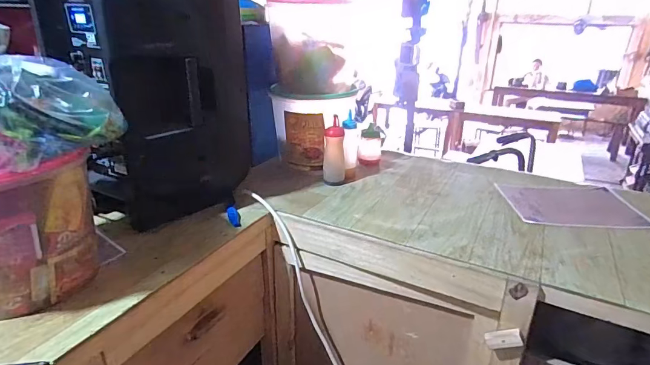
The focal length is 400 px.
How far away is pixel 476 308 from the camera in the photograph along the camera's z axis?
0.801 metres

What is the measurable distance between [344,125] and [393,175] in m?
0.221

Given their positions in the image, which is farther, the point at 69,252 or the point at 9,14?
the point at 9,14

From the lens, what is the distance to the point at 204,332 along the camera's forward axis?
32.39 inches

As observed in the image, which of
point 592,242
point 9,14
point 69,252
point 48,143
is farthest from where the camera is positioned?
point 9,14

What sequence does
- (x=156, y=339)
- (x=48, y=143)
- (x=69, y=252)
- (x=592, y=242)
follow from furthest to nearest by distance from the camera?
1. (x=592, y=242)
2. (x=156, y=339)
3. (x=69, y=252)
4. (x=48, y=143)

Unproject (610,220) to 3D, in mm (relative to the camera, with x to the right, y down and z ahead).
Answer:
(694, 92, 968)

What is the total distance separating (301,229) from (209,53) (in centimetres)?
43.2

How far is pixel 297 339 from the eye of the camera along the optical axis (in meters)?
1.075

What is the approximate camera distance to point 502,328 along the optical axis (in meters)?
0.763

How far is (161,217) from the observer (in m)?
0.882

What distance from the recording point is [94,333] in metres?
0.596

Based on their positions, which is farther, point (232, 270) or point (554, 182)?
point (554, 182)

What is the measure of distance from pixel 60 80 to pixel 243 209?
1.541ft

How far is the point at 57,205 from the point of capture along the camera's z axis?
0.617 m

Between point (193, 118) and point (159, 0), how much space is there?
23.0 cm

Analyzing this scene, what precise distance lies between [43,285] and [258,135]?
2.295 feet

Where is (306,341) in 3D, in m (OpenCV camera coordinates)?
(-0.049, 0.425, 1.061)

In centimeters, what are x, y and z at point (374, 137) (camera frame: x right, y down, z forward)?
(15.7, -14.2, 125.1)

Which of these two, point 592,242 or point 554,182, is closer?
point 592,242

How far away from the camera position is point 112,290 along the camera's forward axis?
711 mm

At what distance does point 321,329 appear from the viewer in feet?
3.281

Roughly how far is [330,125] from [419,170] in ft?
1.064
